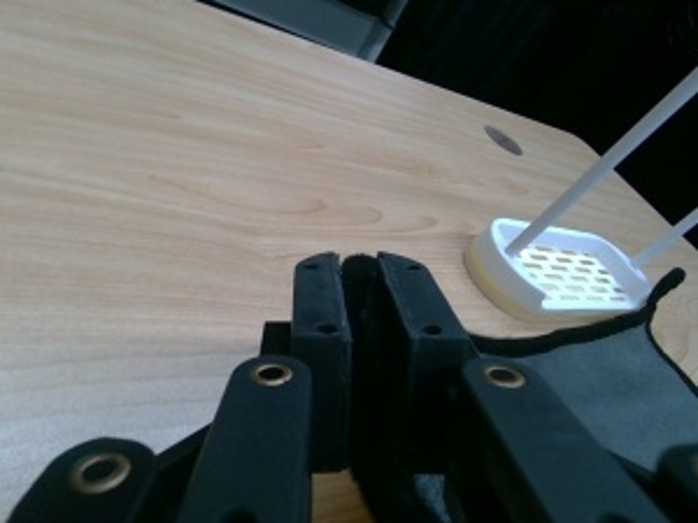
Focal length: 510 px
**Question:** At what distance from the camera does the spot at [638, 15] appear?
**Answer:** 138.4 cm

**Question:** Depth to the spot at [175, 177], please.
**Answer:** 24.2 cm

**Question:** Would you say the spot at [175, 417] is behind the spot at [66, 198], depth-wise, from the camera's view?
**Answer:** No

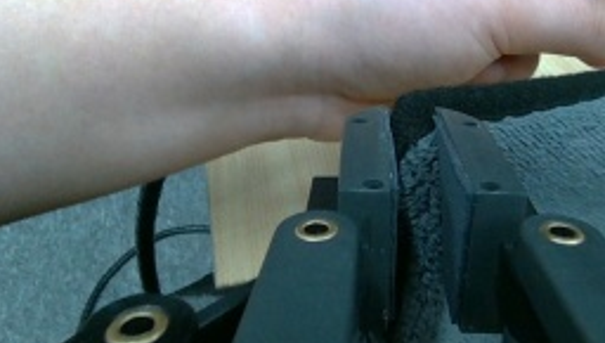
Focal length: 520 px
**Question:** At what distance from the camera does the spot at [48, 55] appear?
**Answer:** 15.2 cm

**Question:** Depth to the spot at [74, 53], please.
**Answer:** 15.3 cm

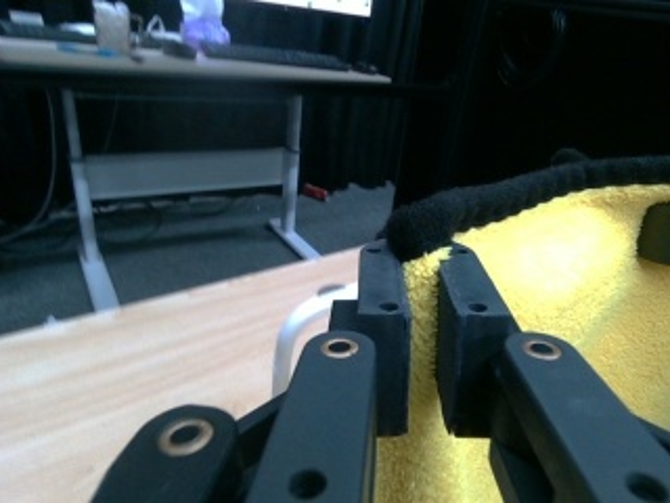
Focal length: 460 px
**Question:** At what distance from the camera does the spot at [147, 260] appear?
**Answer:** 171.6 cm

**Question:** Depth to the spot at [197, 200], please.
**Answer:** 220.9 cm

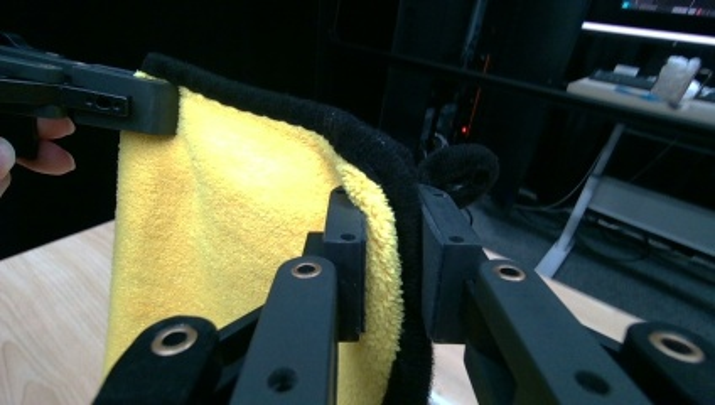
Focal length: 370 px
**Question:** At what distance from the camera does the spot at [505, 183] appear?
**Answer:** 163.2 cm

**Question:** Depth to the spot at [687, 112], please.
**Answer:** 89.5 cm

